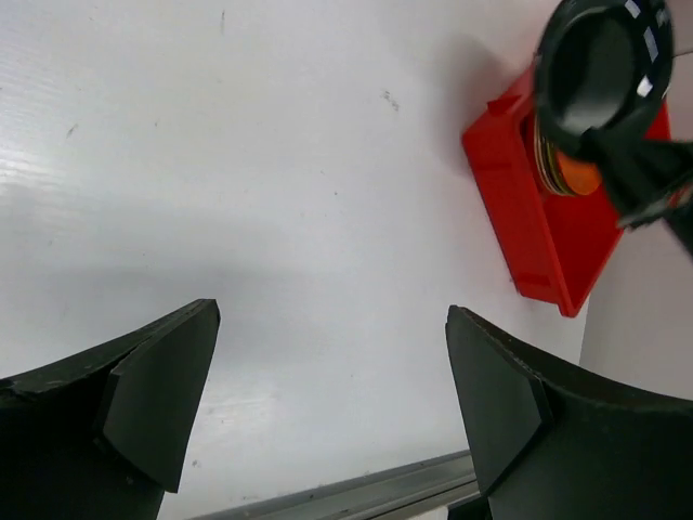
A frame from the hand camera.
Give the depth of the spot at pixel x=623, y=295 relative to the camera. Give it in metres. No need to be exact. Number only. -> 0.76
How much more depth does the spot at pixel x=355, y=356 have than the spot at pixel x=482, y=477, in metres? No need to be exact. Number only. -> 0.31
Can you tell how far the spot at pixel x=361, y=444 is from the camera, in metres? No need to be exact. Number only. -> 0.44
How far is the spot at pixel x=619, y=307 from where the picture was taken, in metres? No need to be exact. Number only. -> 0.77
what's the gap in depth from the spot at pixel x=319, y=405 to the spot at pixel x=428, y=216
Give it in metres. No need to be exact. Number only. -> 0.07
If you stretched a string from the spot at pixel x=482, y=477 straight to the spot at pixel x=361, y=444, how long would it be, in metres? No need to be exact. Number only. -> 0.35
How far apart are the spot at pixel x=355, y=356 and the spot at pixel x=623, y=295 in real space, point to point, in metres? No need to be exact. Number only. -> 0.60
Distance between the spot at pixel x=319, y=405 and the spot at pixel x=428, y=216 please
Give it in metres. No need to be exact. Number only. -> 0.23
